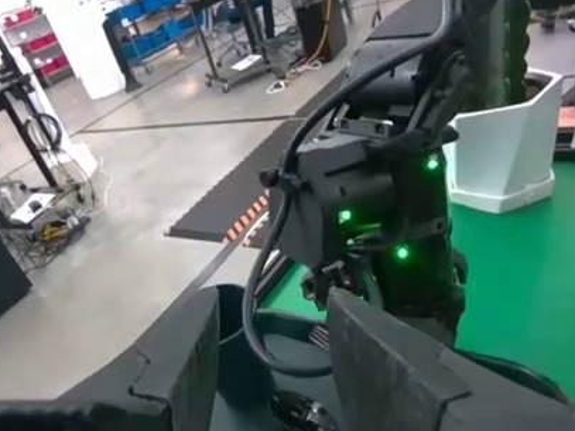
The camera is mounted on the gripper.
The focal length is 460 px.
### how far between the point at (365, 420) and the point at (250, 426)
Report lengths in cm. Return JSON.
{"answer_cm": 40.7}

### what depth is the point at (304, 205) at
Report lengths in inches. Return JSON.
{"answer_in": 11.7}

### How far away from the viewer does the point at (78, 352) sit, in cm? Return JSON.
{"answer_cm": 192.3}

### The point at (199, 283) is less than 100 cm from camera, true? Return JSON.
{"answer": false}

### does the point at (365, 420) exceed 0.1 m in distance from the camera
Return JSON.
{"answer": false}

